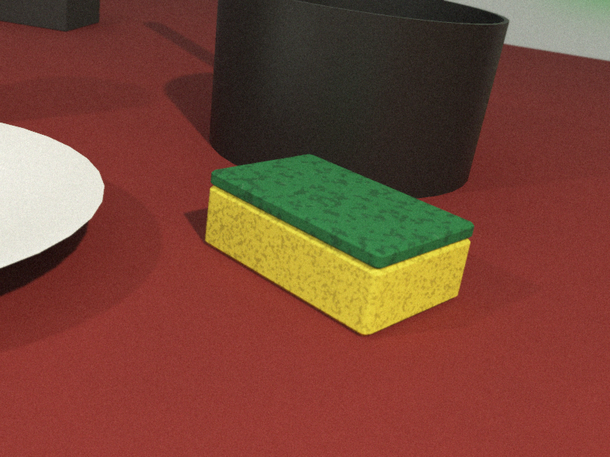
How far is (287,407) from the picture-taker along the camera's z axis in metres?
0.22

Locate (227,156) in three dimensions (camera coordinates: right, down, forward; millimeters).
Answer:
(-44, -41, 431)

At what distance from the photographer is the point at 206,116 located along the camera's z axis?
1.683 feet

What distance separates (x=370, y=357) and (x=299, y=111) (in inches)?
6.78

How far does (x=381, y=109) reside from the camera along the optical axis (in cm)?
38.5

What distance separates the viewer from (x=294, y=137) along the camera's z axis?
396 mm

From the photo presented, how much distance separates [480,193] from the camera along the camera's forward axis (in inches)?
17.24

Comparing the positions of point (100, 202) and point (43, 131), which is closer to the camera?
point (100, 202)

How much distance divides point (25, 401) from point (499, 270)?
0.696ft

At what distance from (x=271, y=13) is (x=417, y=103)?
0.09 metres

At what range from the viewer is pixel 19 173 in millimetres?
332

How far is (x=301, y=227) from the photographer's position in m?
0.28

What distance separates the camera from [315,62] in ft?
1.24

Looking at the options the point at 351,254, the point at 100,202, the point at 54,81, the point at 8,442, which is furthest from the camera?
the point at 54,81

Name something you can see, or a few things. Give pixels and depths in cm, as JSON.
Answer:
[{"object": "sponge", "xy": [338, 239], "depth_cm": 26.5}]

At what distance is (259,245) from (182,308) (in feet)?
0.14

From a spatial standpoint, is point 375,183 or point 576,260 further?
point 576,260

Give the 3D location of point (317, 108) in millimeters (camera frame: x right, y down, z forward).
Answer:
(6, -62, 387)
